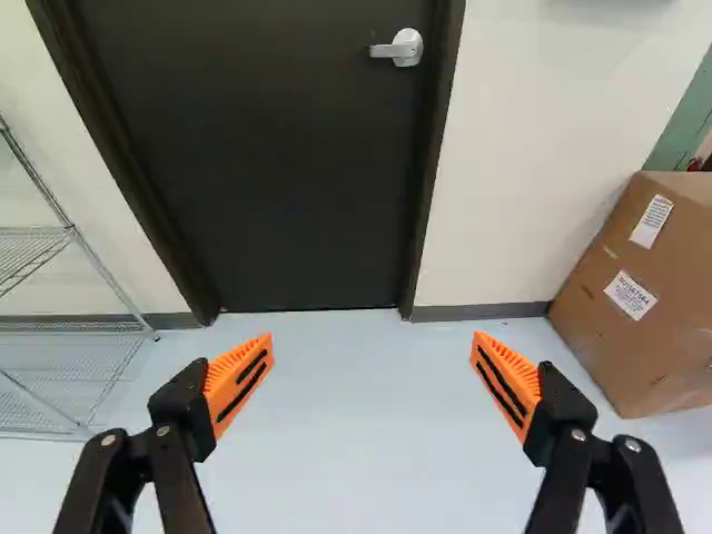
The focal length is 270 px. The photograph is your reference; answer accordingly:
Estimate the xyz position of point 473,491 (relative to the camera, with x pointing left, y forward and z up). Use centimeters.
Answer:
(-30.9, 73.9, -60.3)

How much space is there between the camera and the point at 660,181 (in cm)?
75.6

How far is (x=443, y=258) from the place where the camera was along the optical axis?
105.9 cm

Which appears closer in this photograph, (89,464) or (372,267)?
(89,464)

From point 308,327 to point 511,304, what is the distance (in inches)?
36.24

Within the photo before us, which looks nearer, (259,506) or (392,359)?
(259,506)

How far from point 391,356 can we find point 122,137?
1.13 meters

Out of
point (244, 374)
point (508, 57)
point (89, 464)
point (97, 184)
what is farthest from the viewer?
point (97, 184)

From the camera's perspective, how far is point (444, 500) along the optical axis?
72.3 cm

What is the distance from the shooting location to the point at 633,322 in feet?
2.69

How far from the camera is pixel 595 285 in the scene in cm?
96.0

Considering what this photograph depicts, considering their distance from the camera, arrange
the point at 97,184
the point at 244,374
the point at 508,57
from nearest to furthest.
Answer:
1. the point at 244,374
2. the point at 508,57
3. the point at 97,184

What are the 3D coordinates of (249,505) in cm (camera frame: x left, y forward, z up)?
(31.2, 70.8, -61.7)

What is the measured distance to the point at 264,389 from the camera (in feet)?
3.16

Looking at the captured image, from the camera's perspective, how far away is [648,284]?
2.555 ft

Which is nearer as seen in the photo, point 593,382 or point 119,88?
point 119,88

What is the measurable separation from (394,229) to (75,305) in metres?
1.43

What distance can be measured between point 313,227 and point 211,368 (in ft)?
3.00

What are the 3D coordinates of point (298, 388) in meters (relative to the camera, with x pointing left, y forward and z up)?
(0.241, 0.968, -0.403)

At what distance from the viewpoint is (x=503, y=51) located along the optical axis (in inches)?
25.27

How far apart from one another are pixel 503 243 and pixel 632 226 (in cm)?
37.8

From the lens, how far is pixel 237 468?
0.77m

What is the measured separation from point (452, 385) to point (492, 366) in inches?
36.47
